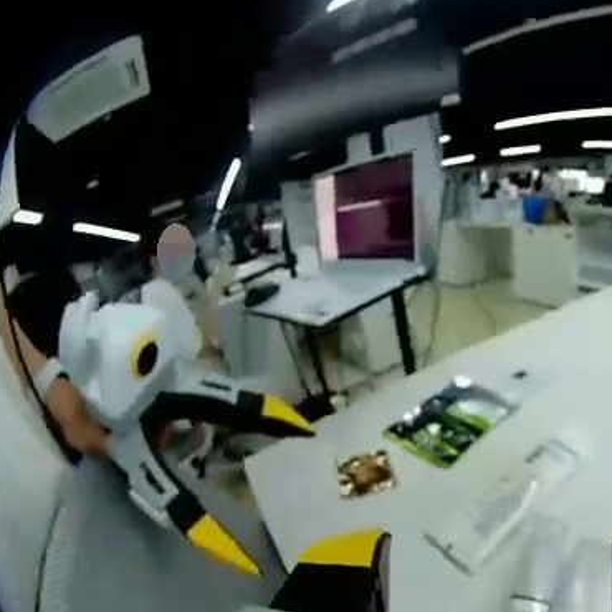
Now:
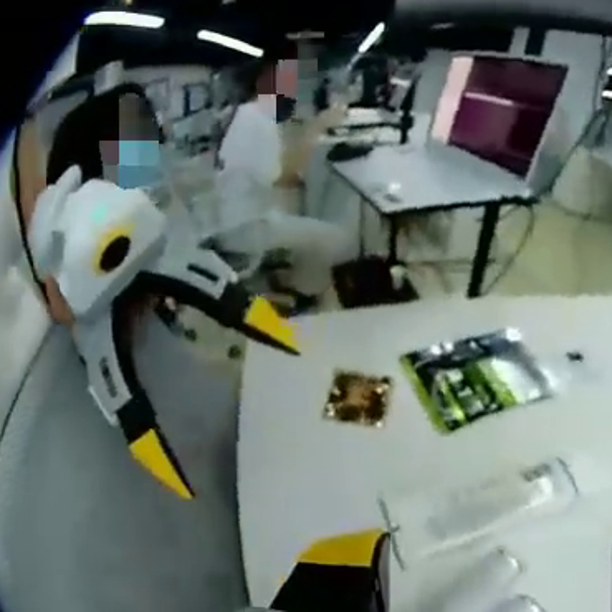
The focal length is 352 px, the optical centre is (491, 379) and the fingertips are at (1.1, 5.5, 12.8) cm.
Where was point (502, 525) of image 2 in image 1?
[530, 505]
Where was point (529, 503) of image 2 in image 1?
[543, 482]
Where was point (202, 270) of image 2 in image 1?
[214, 384]
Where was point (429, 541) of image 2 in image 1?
[480, 543]
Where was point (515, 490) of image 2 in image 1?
[526, 474]
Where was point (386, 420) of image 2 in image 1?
[395, 479]
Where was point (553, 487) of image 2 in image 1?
[555, 459]
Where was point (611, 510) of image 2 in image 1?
out of view
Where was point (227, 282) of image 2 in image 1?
[238, 390]
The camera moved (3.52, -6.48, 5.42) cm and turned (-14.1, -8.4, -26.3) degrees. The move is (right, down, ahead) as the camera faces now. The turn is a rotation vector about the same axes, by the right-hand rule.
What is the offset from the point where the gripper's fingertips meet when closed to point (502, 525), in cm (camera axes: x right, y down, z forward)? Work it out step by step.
Same point in image 1: (530, 505)
Lens distortion: small
With the camera's turn undone = (530, 505) rotated by (14.1, 8.4, 26.3) degrees = (539, 433)
Parallax in y = 433 - 525 = -92 px
Pixels from centre = 433 - 379 = 54 px
Depth = (focal length × move down - pixels from centre × move ahead) / parallax = (352 × (-6.48) - 54 × 5.42) / (-92) = (-2280.96 - 292.68) / (-92) = -2573.64 / (-92) = 28.0 cm
Right of the camera ≈ 0.9 cm
Down from the camera ≈ 12.3 cm
Offset = (right, down, depth) - fingertips = (0.9, 12.3, 28.0) - (1.1, 5.5, 12.8) = (-0.2, 6.8, 15.2) cm
Between the fingers? no
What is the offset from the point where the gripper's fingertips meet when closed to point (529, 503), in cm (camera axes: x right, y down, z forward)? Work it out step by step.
Same point in image 1: (543, 482)
Lens distortion: small
With the camera's turn undone = (543, 482) rotated by (14.1, 8.4, 26.3) degrees = (561, 420)
Parallax in y = 420 - 503 = -83 px
Pixels from centre = 420 - 379 = 41 px
Depth = (focal length × move down - pixels from centre × move ahead) / parallax = (352 × (-6.48) - 41 × 5.42) / (-83) = (-2280.96 - 222.22) / (-83) = -2503.18 / (-83) = 30.2 cm
Right of the camera ≈ 3.4 cm
Down from the camera ≈ 11.2 cm
Offset = (right, down, depth) - fingertips = (3.4, 11.2, 30.2) - (1.1, 5.5, 12.8) = (2.3, 5.7, 17.4) cm
Between the fingers? no
